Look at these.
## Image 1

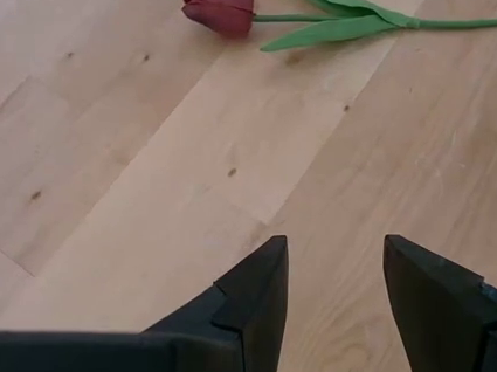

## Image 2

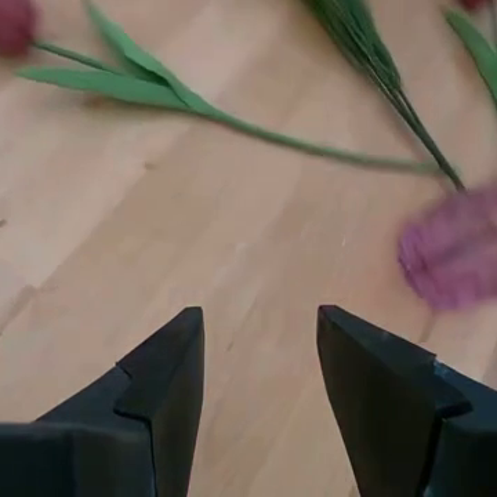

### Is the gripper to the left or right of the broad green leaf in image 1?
left

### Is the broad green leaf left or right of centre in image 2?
left

